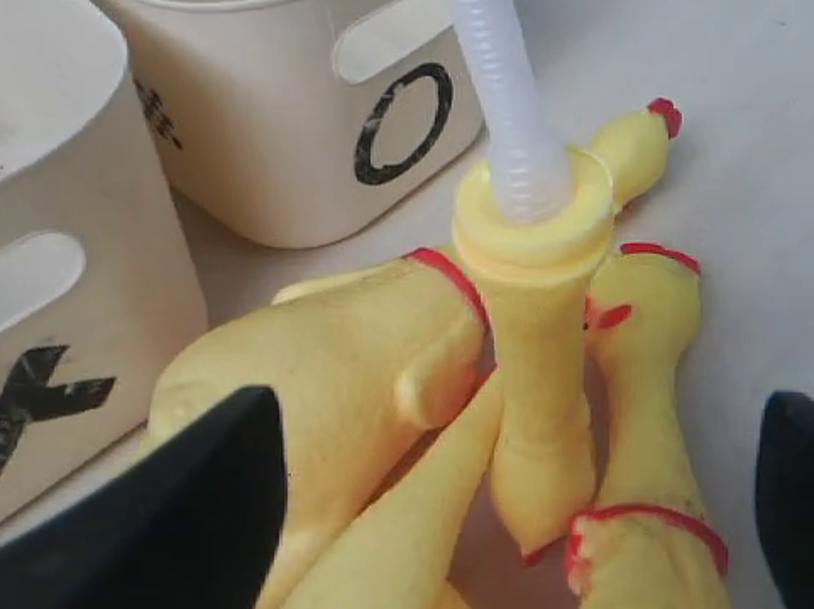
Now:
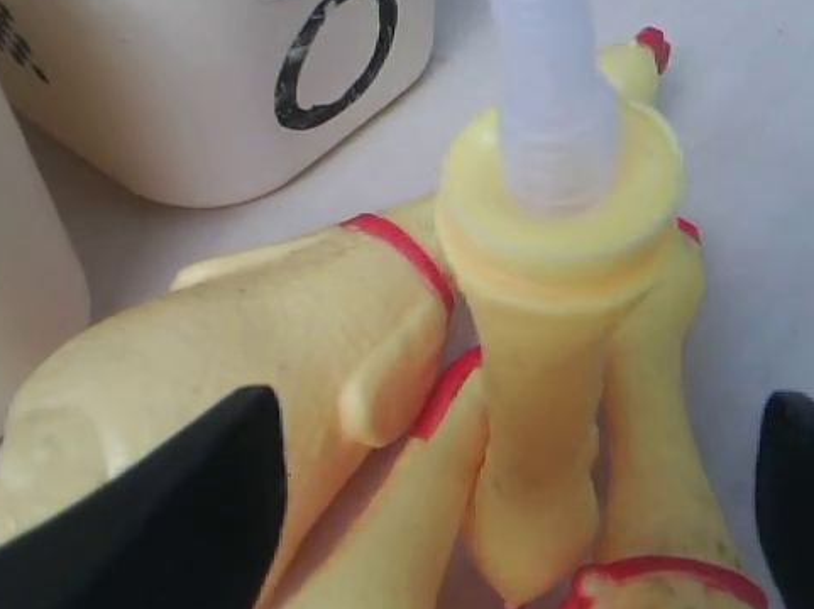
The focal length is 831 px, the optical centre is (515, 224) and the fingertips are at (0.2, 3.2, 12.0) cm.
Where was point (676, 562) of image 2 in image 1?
[646, 508]
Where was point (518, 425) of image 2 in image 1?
[517, 386]
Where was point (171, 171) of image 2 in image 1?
[273, 219]
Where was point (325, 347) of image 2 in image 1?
[386, 345]
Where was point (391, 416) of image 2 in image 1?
[437, 404]
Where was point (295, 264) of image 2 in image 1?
[366, 285]
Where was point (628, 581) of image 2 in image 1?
[608, 520]
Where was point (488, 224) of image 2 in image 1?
[480, 227]
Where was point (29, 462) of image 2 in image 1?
[172, 416]
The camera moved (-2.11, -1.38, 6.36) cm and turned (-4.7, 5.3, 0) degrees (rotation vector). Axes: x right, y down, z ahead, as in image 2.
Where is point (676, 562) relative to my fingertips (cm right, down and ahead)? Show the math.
In image 1: (646, 508)
Lens distortion: small
With the camera's turn undone = (646, 508) rotated by (4.7, -5.3, 0) degrees = (566, 431)
Parallax in y = 431 - 562 = -131 px
Pixels from centre = 431 - 224 = 207 px
Depth = (focal length * move down - pixels from centre * move ahead) / parallax = (831 * (-1.38) - 207 * 6.36) / (-131) = (-1146.78 - 1316.52) / (-131) = -2463.3 / (-131) = 18.8 cm
Right of the camera = (x - centre x) * depth / focal length = (676 - 515) * 18.8 / 831 = 3.6 cm
Down from the camera = (y - centre y) * depth / focal length = (562 - 224) * 18.8 / 831 = 7.6 cm
Offset = (right, down, depth) - fingertips = (3.6, 7.6, 18.8) - (0.2, 3.2, 12.0) = (3.4, 4.4, 6.8) cm
Would the fingertips close on that exact spot? no
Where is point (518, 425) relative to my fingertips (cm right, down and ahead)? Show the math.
In image 1: (517, 386)
Lens distortion: small
With the camera's turn undone = (517, 386) rotated by (4.7, -5.3, 0) degrees = (440, 317)
Parallax in y = 317 - 425 = -108 px
Pixels from centre = 317 - 224 = 93 px
Depth = (focal length * move down - pixels from centre * move ahead) / parallax = (831 * (-1.38) - 93 * 6.36) / (-108) = (-1146.78 - 591.48) / (-108) = -1738.26 / (-108) = 16.1 cm
Right of the camera = (x - centre x) * depth / focal length = (518 - 515) * 16.1 / 831 = 0.1 cm
Down from the camera = (y - centre y) * depth / focal length = (425 - 224) * 16.1 / 831 = 3.9 cm
Offset = (right, down, depth) - fingertips = (0.1, 3.9, 16.1) - (0.2, 3.2, 12.0) = (-0.1, 0.7, 4.1) cm
Would the fingertips close on that exact spot? no
